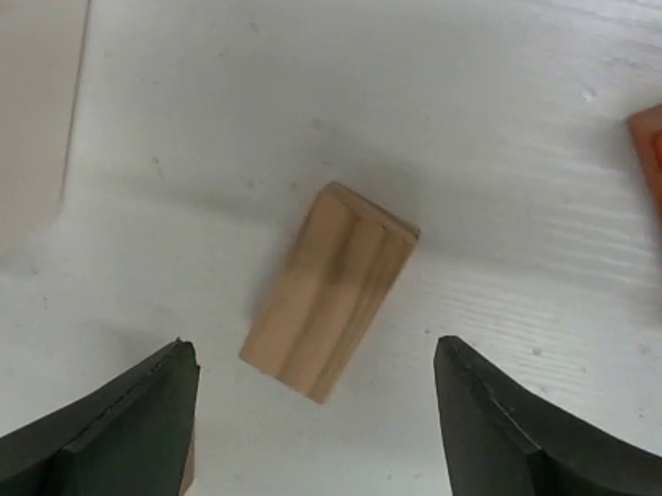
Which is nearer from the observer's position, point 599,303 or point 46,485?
point 46,485

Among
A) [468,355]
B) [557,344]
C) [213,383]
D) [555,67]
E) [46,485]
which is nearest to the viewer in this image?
[46,485]

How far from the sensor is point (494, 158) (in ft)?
0.555

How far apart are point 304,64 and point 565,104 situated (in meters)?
0.068

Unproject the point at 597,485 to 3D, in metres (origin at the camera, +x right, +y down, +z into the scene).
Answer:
(0.026, 0.023, 0.062)

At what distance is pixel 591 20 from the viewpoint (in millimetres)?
153

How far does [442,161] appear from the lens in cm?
17.3

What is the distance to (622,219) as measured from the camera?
166mm

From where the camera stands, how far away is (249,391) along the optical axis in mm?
213

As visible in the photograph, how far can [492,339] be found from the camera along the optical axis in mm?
186

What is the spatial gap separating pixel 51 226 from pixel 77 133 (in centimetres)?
3.4

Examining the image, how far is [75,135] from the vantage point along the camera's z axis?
0.198m

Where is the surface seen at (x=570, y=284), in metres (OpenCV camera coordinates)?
(0.066, 0.010, 0.175)

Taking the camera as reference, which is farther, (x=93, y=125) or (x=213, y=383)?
(x=213, y=383)

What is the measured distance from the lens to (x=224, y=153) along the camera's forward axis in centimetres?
18.8

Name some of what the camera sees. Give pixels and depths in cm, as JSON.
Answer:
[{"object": "tan block", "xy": [330, 290], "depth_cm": 17.8}]

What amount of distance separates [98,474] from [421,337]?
0.390 feet

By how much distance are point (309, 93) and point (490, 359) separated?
9.2 centimetres
